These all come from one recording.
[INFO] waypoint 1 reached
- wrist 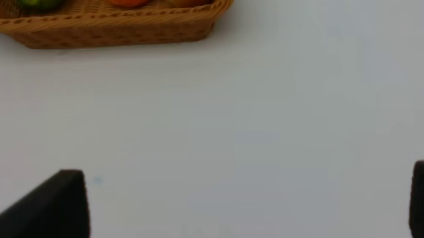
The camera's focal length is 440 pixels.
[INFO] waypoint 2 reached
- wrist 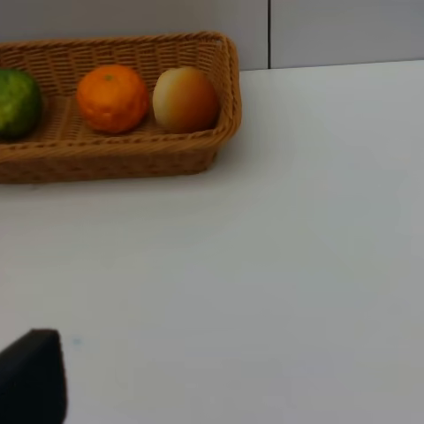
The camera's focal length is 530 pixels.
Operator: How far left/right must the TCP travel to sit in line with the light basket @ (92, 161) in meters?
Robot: 0.143 meters to the left, roughly.
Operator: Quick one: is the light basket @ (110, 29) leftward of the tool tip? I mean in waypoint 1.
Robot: yes
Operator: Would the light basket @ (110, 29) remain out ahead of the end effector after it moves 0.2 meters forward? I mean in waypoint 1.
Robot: yes
